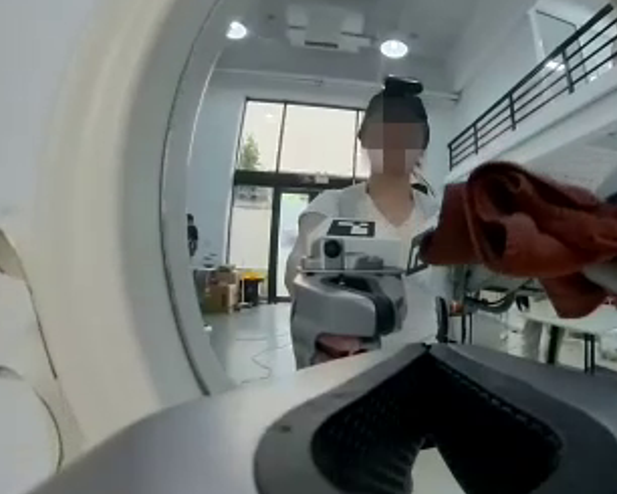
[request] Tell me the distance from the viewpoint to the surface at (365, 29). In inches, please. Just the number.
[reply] 181.2
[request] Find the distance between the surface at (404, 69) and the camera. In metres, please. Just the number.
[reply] 5.233
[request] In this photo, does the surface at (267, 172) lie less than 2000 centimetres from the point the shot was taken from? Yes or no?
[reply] Yes
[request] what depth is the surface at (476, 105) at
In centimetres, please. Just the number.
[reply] 476.6
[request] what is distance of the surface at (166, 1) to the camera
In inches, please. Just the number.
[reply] 4.6
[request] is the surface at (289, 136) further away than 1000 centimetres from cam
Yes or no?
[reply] No
